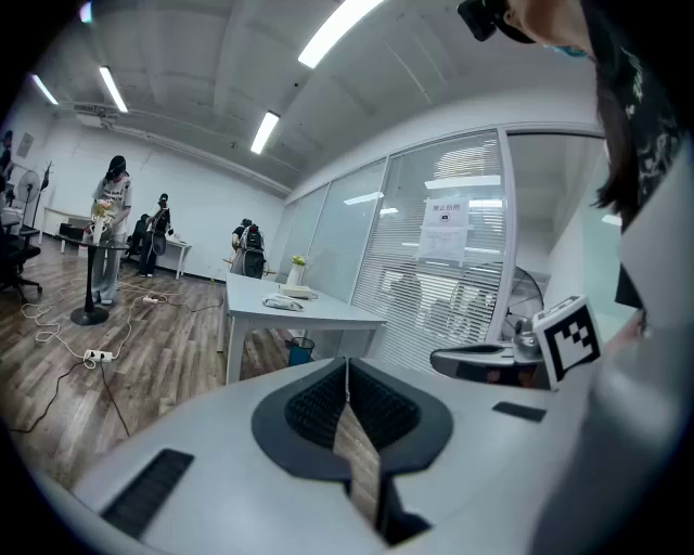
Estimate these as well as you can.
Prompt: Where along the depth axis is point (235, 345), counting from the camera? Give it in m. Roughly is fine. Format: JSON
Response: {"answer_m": 0.6}

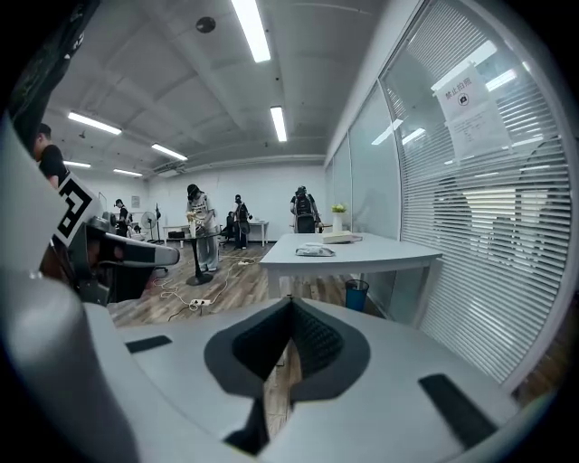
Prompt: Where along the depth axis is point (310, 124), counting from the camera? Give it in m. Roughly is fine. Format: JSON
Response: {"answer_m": 3.5}

